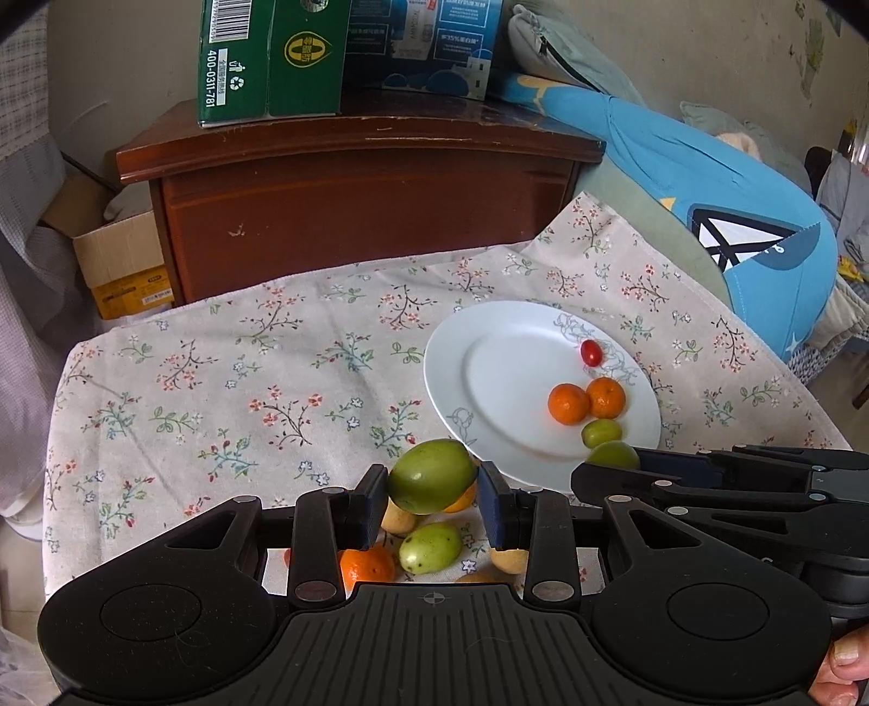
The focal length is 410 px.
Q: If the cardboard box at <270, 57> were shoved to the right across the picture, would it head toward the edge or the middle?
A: The middle.
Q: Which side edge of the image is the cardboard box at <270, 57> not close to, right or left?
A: Right.
